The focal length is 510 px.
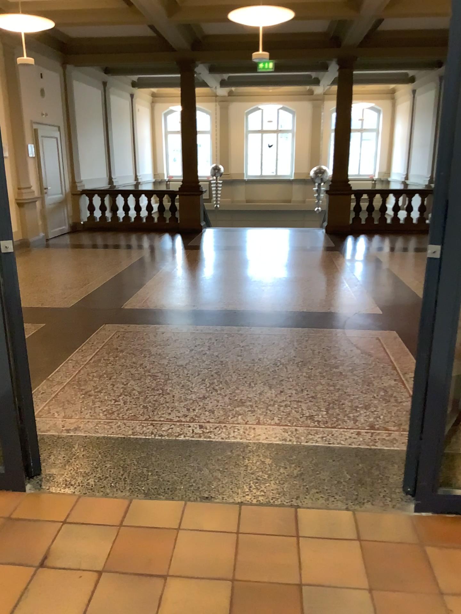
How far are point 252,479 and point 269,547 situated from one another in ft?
1.50

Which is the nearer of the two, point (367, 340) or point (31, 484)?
point (31, 484)

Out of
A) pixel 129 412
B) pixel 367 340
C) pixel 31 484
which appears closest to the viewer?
pixel 31 484

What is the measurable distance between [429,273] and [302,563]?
4.12 ft

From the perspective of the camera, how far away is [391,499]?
235 centimetres

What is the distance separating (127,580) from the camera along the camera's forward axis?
1.89m

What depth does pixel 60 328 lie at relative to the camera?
4.67 m

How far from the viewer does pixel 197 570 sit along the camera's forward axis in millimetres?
1936

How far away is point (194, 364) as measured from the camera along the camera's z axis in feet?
12.8

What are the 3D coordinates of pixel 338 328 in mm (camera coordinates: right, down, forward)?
(992, 258, 4637)

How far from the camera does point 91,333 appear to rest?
454 cm

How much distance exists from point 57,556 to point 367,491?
1.38 meters

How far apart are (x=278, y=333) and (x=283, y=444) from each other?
71.6 inches

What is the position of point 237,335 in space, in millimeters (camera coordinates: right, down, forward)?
(73, 315, 4508)

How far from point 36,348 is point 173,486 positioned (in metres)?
2.31

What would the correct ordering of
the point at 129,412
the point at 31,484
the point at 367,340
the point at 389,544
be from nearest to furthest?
1. the point at 389,544
2. the point at 31,484
3. the point at 129,412
4. the point at 367,340

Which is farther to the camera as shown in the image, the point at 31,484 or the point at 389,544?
the point at 31,484

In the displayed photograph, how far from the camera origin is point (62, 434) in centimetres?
290

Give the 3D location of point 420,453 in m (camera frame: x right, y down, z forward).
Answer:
(0.83, 0.67, 2.23)

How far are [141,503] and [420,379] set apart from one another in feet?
4.44

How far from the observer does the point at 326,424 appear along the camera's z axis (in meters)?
3.00

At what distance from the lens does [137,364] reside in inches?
153
